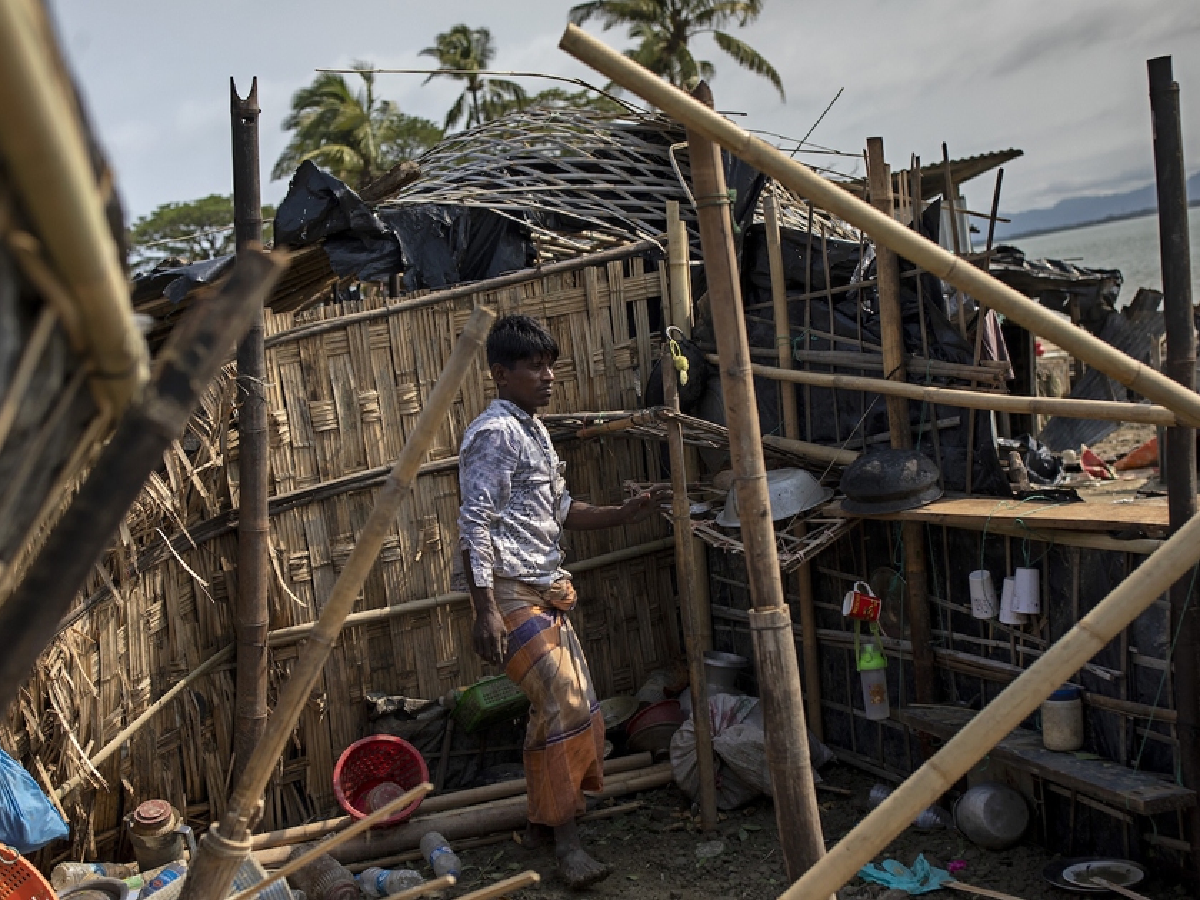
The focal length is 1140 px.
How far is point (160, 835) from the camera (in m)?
4.922
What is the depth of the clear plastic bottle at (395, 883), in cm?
484.4
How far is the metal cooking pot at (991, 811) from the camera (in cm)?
471.5
